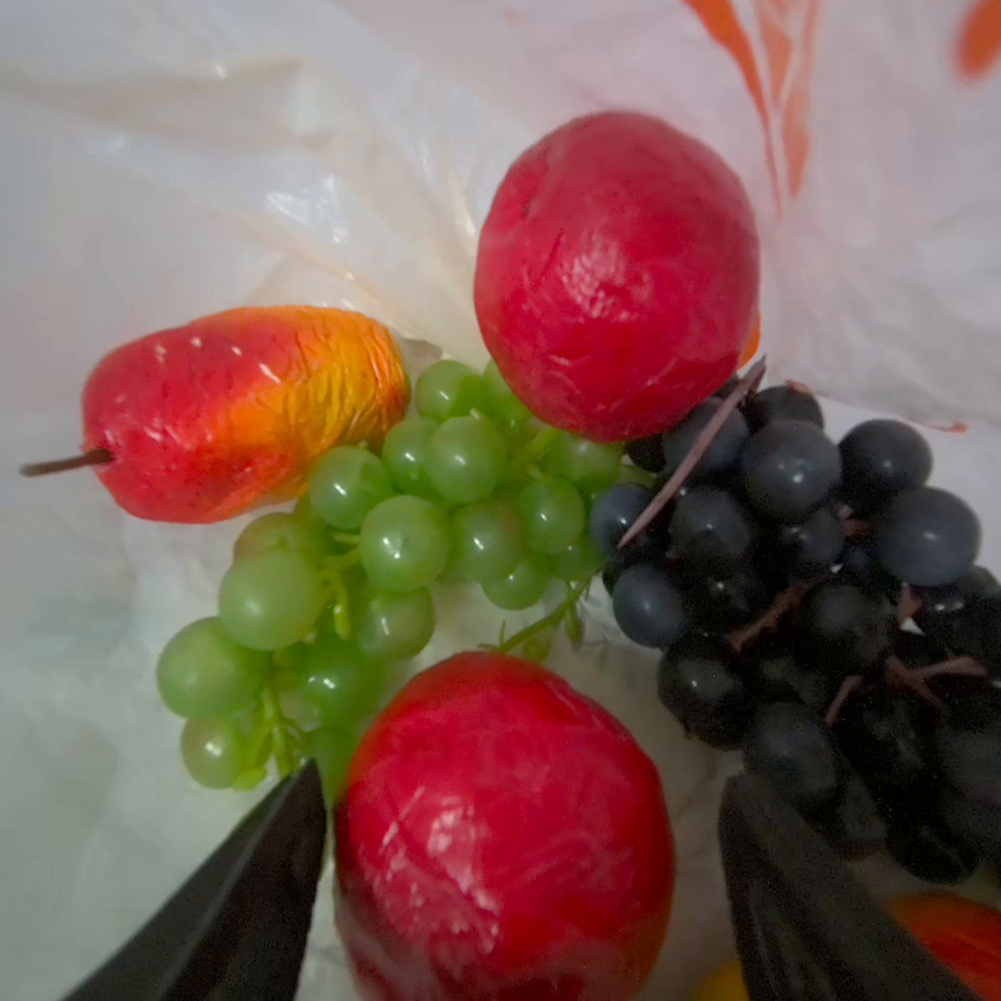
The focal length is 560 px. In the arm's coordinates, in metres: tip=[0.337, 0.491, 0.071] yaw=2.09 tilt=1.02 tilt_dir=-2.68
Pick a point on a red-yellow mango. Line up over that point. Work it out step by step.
Red-yellow mango: pixel (243, 410)
Going straight down, the gripper lands at: (527, 809)
Gap right in the image ≈ -0.061 m
Gap up in the image ≈ 0.067 m
Image right, in the arm's axes = (cos(yaw), sin(yaw)) = (cos(2.09), sin(2.09)) = (-0.496, 0.868)
Image up, in the arm's axes = (-sin(yaw), cos(yaw)) = (-0.868, -0.496)
Move = gap right · image right + gap up · image up = -0.061 · (-0.496, 0.868) + 0.067 · (-0.868, -0.496) = (-0.028, -0.086) m
Goal = tip + move = (0.337, 0.491) + (-0.028, -0.086) = (0.309, 0.405) m
Distance to move = √((-0.028)² + (-0.086)²) = 0.090 m
Lined up to begin with (within 0.02 m)? 0.090 ≥ 0.02, so no
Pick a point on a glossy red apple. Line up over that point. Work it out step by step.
Glossy red apple: pixel (501, 858)
Going straight down, the gripper lands at: (527, 809)
Gap right in the image ≈ -0.005 m
Gap up in the image ≈ -0.006 m
Image right, in the arm's axes = (cos(yaw), sin(yaw)) = (cos(2.09), sin(2.09)) = (-0.496, 0.868)
Image up, in the arm's axes = (-sin(yaw), cos(yaw)) = (-0.868, -0.496)
Move = gap right · image right + gap up · image up = -0.005 · (-0.496, 0.868) + (-0.006) · (-0.868, -0.496) = (0.008, -0.001) m
Goal = tip + move = (0.337, 0.491) + (0.008, -0.001) = (0.345, 0.490) m
Distance to move = √(0.008² + (-0.001)²) = 0.008 m
Lined up to begin with (within 0.02 m)? 0.008 < 0.02, so yes
